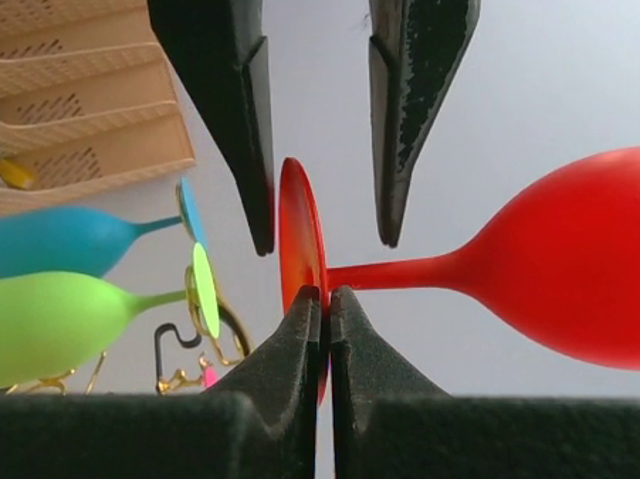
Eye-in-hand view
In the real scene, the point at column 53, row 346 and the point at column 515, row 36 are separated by 79.7cm, point to point.
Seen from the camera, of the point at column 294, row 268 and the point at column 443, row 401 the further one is the point at column 294, row 268.
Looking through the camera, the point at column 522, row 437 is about 3.3cm away.
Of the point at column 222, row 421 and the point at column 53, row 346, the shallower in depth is the point at column 222, row 421.
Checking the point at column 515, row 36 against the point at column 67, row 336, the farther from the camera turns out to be the point at column 515, row 36.
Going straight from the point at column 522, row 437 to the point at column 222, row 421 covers 1.8cm.
